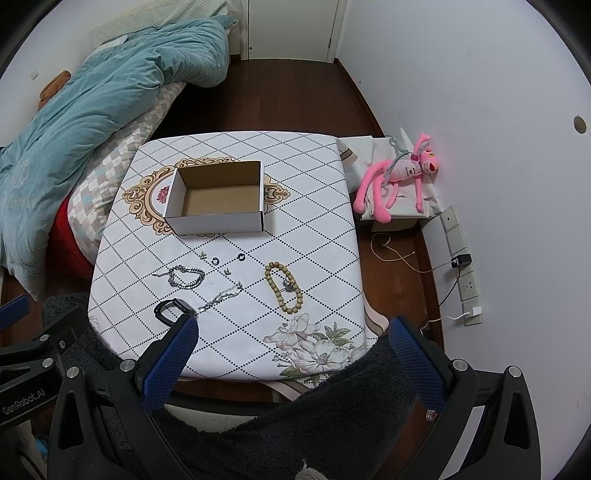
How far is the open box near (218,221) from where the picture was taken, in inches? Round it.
The open box near (218,221) sits about 15 inches away.
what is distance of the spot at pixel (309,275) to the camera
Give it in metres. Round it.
Close to 0.41 metres.
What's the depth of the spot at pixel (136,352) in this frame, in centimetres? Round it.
32 centimetres from the camera.
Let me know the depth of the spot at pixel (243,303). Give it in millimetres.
376 millimetres, roughly.
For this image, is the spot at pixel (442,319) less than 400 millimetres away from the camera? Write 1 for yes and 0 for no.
0
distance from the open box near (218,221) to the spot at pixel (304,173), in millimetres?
Around 230 millimetres.
